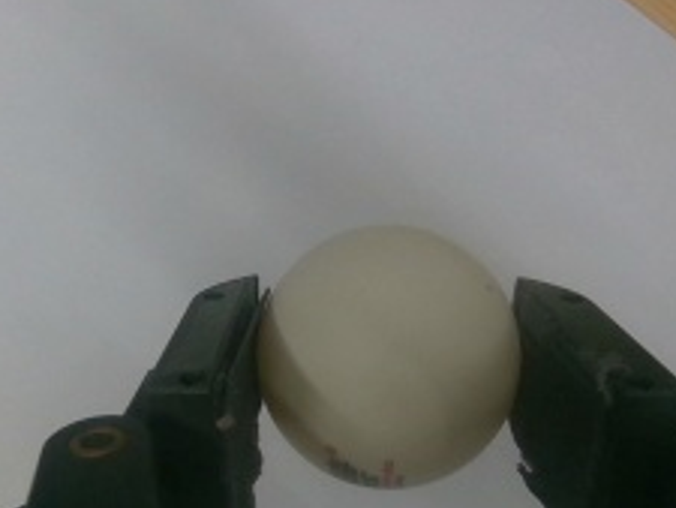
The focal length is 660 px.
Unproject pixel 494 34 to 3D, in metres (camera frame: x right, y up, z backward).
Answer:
(0.062, 0.087, -0.269)

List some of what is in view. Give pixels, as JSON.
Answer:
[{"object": "cream ball", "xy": [392, 353]}]

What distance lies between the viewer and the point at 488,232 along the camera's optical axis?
9.60 inches

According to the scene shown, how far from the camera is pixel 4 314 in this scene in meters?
0.213

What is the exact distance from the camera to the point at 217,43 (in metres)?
0.252

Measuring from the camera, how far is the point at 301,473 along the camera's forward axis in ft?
0.692

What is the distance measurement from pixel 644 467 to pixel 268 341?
0.051 m

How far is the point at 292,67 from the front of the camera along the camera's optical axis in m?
0.253

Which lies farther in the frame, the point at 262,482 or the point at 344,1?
the point at 344,1

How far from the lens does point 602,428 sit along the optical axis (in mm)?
74

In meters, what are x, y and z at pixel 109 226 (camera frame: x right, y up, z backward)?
(-0.080, 0.009, -0.226)

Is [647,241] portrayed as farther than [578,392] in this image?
Yes

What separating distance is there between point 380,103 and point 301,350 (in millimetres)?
178

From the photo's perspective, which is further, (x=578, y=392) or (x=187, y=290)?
(x=187, y=290)

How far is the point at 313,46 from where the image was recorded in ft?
0.843

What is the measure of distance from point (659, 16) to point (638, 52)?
4.7 centimetres

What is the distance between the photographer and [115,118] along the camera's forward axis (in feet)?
0.781
